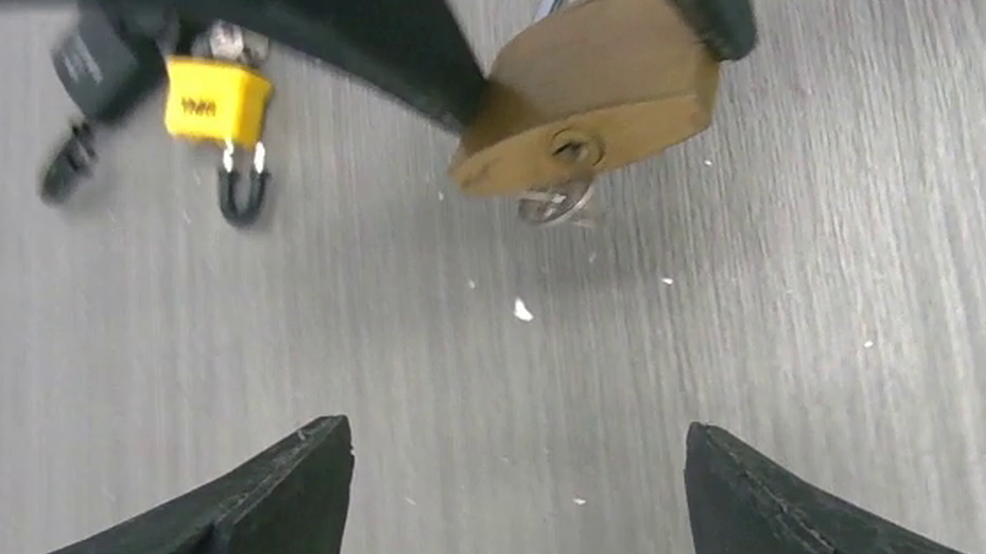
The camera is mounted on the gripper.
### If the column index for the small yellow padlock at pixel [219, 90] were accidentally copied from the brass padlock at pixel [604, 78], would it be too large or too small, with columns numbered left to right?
too large

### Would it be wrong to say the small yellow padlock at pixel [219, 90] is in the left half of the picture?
no

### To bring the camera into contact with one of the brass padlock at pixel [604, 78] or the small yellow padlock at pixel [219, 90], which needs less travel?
the brass padlock

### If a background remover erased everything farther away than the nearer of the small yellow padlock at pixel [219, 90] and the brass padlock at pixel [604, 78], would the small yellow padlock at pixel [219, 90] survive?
no

